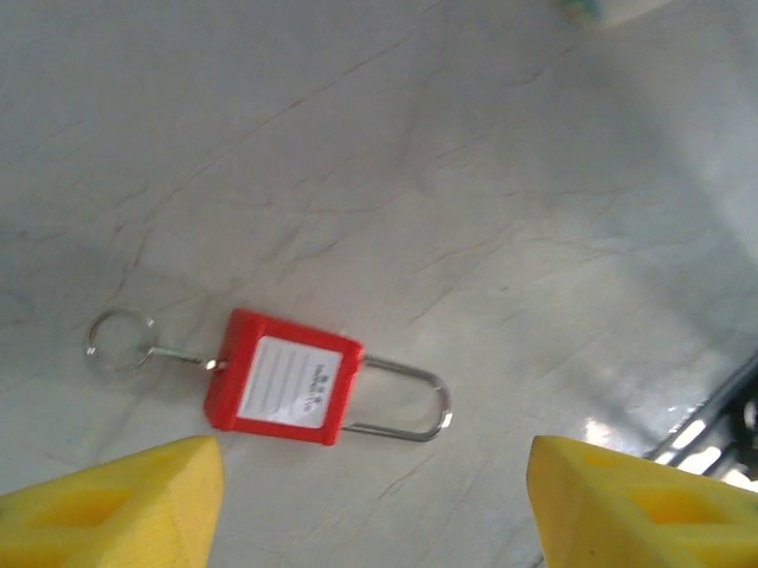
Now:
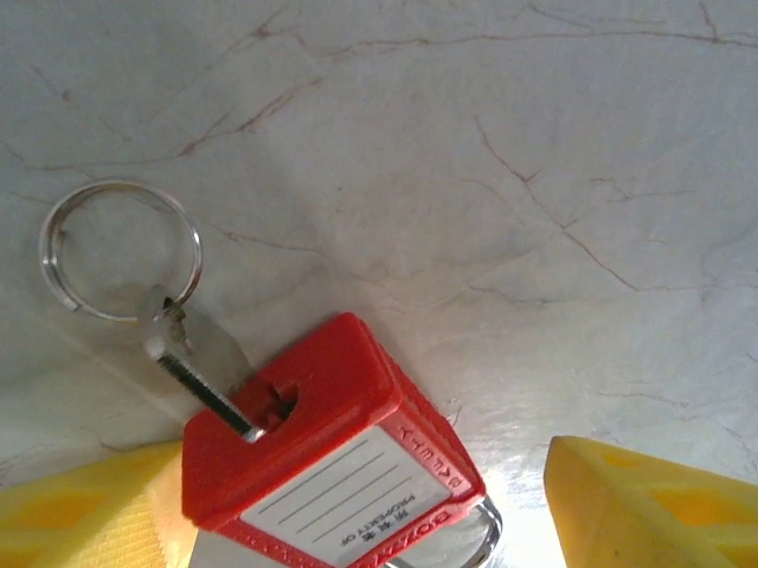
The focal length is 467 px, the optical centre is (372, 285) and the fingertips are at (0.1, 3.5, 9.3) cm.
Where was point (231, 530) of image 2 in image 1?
[240, 427]
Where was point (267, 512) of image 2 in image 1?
[251, 405]
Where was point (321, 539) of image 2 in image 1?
[292, 411]
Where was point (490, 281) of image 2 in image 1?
[293, 254]
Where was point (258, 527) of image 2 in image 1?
[252, 418]
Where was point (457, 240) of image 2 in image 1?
[260, 248]
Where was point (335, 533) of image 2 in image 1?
[297, 403]
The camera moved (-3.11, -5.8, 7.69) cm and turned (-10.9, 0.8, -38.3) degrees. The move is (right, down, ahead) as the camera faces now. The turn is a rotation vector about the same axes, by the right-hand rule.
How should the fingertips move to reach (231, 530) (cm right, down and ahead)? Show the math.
Same point in image 1: (240, 427)
Lens distortion: small
With the camera's turn undone = (240, 427) rotated by (10.9, -0.8, 38.3) degrees = (205, 230)
Disparity in y = 230 - 530 = -300 px
Pixels from centre = 230 - 285 = -55 px
Depth = (focal length * move down - pixels from centre * move ahead) / disparity = (467 * (-5.8) - (-55) * 7.69) / (-300) = (-2708.6 - (-422.95)) / (-300) = -2285.65 / (-300) = 7.6 cm
Right of the camera = (x - centre x) * depth / focal length = (231 - 372) * 7.6 / 467 = -2.3 cm
Down from the camera = (y - centre y) * depth / focal length = (530 - 285) * 7.6 / 467 = 4.0 cm
From the fingertips = (right, down, depth) - fingertips = (-2.3, 4.0, 7.6) - (0.1, 3.5, 9.3) = (-2.4, 0.5, -1.7) cm
Between the fingers? maybe
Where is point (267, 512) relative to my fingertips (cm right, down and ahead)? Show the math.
Same point in image 1: (251, 405)
Lens distortion: small
With the camera's turn undone = (251, 405) rotated by (10.9, -0.8, 38.3) degrees = (226, 219)
Disparity in y = 219 - 512 = -293 px
Pixels from centre = 219 - 285 = -66 px
Depth = (focal length * move down - pixels from centre * move ahead) / disparity = (467 * (-5.8) - (-66) * 7.69) / (-293) = (-2708.6 - (-507.54)) / (-293) = -2201.06 / (-293) = 7.5 cm
Right of the camera = (x - centre x) * depth / focal length = (267 - 372) * 7.5 / 467 = -1.7 cm
Down from the camera = (y - centre y) * depth / focal length = (512 - 285) * 7.5 / 467 = 3.6 cm
From the fingertips = (right, down, depth) - fingertips = (-1.7, 3.6, 7.5) - (0.1, 3.5, 9.3) = (-1.8, 0.1, -1.8) cm
Between the fingers? yes
